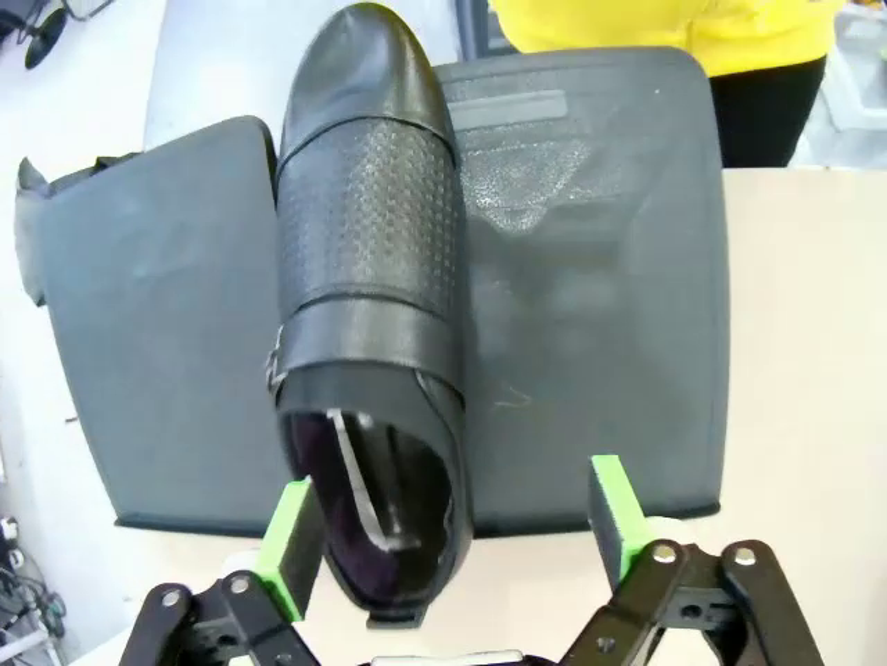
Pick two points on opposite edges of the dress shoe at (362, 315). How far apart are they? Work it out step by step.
Real span ≈ 7.1 cm
Edges: (280, 317), (463, 313)
Apparent span = sqrt((463 - 280)^2 + (317 - 313)^2) = 183 px
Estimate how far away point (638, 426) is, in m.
0.25
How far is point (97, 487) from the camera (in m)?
1.47
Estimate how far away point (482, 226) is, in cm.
23.3
